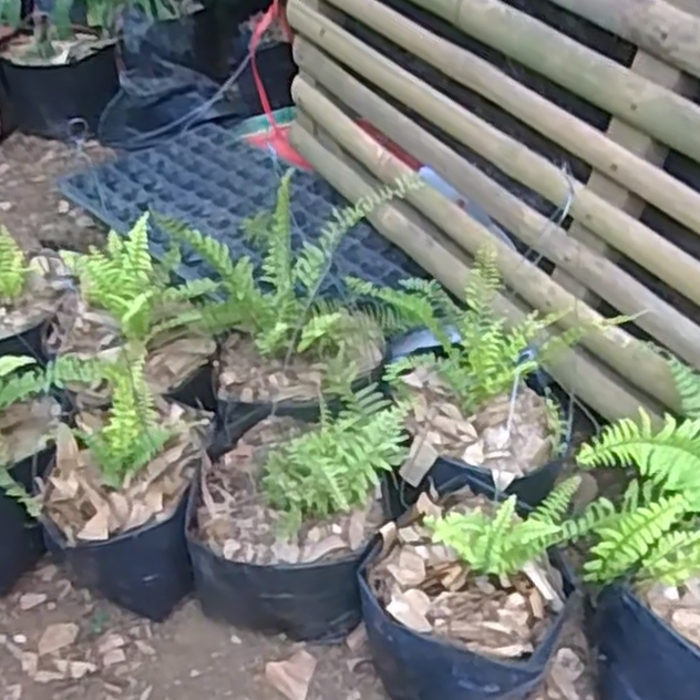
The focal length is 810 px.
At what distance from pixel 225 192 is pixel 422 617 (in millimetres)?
747

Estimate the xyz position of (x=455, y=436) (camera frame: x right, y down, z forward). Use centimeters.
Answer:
(9.0, 7.4, 69.1)

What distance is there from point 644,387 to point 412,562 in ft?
0.985

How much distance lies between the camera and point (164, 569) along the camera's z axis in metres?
0.657

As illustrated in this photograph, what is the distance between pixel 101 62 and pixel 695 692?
119.1 centimetres

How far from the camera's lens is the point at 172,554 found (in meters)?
0.649

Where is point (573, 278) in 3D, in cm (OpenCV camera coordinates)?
(21.6, -6.9, 79.0)

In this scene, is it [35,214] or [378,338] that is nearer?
[378,338]

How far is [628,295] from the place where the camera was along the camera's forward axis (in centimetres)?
73.4

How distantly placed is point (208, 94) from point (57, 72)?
0.238m

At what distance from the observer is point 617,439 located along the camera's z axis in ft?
1.805

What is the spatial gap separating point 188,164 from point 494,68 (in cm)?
57.4

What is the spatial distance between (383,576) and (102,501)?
21.9cm

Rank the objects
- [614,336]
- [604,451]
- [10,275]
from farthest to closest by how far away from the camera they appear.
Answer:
[10,275], [614,336], [604,451]

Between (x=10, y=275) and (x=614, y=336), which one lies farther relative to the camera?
(x=10, y=275)

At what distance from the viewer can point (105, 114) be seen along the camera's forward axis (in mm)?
1319

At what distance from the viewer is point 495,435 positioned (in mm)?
706

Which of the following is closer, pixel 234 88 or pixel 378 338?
pixel 378 338

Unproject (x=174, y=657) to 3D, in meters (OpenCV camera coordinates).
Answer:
(-0.144, 0.253, 0.672)

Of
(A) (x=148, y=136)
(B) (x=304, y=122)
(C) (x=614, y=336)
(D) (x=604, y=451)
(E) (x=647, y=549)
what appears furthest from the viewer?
(A) (x=148, y=136)

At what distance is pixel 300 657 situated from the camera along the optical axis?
2.197 feet

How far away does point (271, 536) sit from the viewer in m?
0.616

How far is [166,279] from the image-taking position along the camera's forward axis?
755 millimetres
